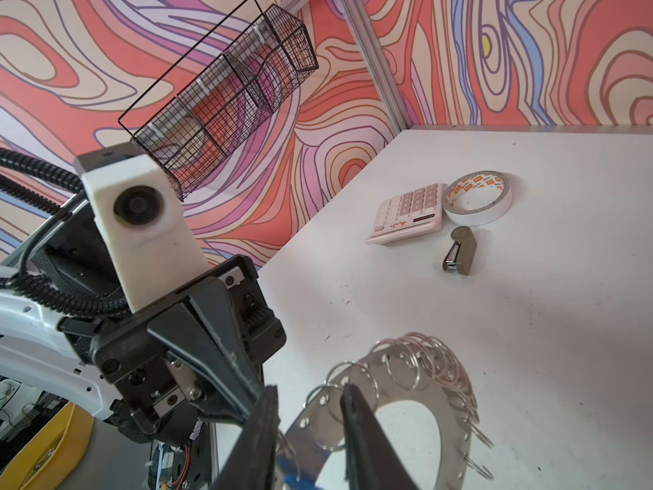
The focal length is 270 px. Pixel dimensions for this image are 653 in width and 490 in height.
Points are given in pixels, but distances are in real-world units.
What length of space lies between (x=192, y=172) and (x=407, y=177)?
0.471 meters

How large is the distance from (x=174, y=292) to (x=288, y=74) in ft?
1.891

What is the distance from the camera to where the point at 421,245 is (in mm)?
456

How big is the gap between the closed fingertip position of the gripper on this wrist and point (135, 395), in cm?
12.5

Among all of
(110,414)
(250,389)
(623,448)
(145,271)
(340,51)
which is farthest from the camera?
(340,51)

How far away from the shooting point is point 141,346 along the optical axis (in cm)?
13.9

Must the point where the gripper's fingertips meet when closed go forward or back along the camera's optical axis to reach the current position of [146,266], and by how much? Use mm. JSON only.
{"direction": "forward", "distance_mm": 50}

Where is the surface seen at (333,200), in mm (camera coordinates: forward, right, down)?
(721, 15, -109)

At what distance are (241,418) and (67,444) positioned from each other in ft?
2.545

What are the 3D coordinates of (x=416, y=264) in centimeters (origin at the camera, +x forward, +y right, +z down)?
(43.7, 13.8, 2.9)

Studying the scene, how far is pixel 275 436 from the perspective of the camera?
7.9 cm

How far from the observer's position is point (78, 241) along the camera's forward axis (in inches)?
6.91

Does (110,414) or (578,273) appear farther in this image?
(110,414)

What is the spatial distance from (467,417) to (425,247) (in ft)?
1.073

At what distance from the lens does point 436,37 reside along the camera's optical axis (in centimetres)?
55.6

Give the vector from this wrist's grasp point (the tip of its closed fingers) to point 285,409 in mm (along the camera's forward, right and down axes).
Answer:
(301, -53, 173)

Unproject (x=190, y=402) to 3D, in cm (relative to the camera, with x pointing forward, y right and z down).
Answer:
(15.2, -7.9, 8.4)

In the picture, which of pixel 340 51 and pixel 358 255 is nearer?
pixel 358 255

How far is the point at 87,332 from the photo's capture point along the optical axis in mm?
242

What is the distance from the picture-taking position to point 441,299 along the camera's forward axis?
0.374 metres

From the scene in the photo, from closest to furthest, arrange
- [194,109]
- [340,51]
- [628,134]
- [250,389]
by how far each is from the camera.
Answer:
[250,389], [628,134], [194,109], [340,51]

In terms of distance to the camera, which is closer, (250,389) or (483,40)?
(250,389)

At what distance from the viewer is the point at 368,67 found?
2.304 feet

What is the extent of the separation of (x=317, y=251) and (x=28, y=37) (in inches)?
24.75

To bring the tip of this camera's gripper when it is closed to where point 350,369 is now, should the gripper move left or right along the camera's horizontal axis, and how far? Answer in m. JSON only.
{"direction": "right", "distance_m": 0.018}

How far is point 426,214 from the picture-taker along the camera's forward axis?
456mm

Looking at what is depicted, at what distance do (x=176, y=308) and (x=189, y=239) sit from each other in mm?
37
